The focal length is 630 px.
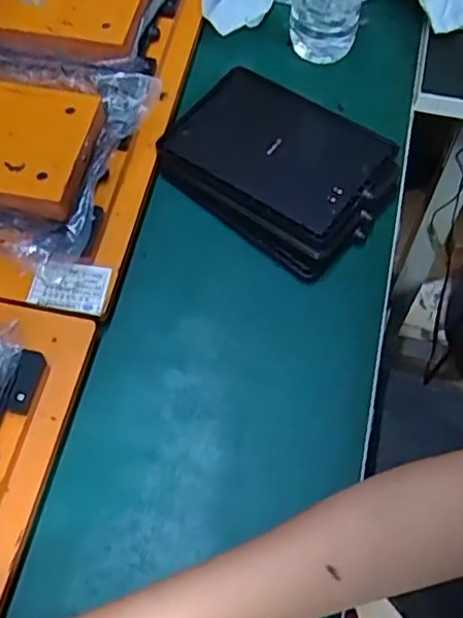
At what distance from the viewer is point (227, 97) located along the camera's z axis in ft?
1.728

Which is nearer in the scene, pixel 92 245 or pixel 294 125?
pixel 92 245

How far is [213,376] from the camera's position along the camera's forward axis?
1.480 feet

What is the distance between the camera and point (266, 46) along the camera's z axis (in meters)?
0.601

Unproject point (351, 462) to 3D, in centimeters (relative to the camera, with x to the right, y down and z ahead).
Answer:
(8.0, 10.3, 42.2)

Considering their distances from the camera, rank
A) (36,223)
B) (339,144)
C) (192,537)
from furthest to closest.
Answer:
1. (339,144)
2. (36,223)
3. (192,537)

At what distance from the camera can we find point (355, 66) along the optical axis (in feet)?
1.971

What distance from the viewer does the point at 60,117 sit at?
47.5cm

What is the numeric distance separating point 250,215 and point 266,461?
0.191m

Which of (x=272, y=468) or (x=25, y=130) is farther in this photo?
(x=25, y=130)

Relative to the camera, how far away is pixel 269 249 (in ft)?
1.624

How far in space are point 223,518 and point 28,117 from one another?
0.320 metres

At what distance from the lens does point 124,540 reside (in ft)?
1.302

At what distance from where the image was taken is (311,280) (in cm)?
48.3

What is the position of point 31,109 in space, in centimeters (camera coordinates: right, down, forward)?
(-14.9, -14.8, 47.9)

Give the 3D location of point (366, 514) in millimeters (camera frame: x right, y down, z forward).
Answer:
(69, 105, 320)

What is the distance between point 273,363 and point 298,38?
1.034 ft

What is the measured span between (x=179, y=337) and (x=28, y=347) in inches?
4.18

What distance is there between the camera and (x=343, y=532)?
0.316 metres

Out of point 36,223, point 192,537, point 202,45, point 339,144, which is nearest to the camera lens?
point 192,537

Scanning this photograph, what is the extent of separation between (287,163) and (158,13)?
0.642ft

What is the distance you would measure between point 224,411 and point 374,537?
15.2 centimetres
